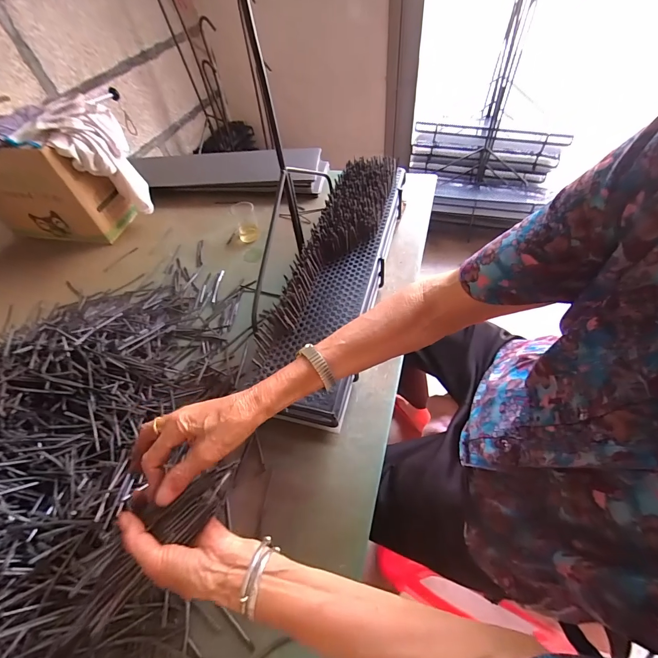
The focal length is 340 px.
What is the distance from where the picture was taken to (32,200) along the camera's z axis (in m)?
0.775

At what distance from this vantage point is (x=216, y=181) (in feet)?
2.980

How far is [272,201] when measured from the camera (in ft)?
2.927

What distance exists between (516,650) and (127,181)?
999mm

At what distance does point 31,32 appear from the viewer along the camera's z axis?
84.4 centimetres

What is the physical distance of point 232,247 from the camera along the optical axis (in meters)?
0.812

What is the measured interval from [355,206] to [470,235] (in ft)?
3.778

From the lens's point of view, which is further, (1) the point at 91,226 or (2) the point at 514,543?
(1) the point at 91,226

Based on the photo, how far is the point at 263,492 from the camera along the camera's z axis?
463mm

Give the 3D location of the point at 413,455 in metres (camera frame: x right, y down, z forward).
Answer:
(0.130, 0.194, 0.528)

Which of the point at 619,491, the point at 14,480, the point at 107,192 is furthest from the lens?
the point at 107,192

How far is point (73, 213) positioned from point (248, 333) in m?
0.568

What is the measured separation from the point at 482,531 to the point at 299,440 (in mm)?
259

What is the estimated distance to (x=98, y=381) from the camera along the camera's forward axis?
21.20 inches

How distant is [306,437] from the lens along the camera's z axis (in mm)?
498

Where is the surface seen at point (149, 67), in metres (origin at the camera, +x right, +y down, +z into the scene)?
(-0.631, -0.919, 1.147)

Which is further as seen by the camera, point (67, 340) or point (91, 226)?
point (91, 226)

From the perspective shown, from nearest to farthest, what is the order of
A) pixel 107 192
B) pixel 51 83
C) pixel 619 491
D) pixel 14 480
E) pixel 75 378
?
pixel 619 491 < pixel 14 480 < pixel 75 378 < pixel 107 192 < pixel 51 83

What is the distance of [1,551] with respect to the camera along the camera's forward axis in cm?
39.9

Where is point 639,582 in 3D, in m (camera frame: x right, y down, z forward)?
(0.185, 0.150, 0.207)

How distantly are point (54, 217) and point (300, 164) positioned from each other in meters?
0.671

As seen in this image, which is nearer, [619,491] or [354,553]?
[619,491]

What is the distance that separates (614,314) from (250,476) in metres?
0.448
